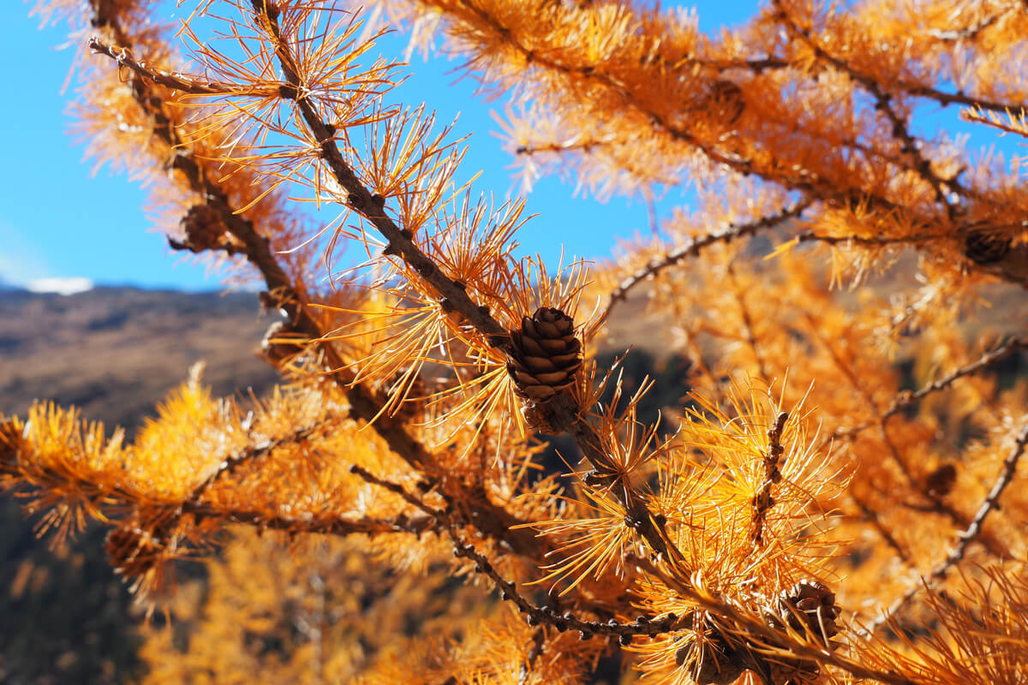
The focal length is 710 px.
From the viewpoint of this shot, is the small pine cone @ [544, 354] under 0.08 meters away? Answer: No
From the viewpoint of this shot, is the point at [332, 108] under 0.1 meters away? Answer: No
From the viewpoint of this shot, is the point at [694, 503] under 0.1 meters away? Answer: No
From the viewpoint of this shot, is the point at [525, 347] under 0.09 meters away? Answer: No
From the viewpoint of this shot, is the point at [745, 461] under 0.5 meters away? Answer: Yes
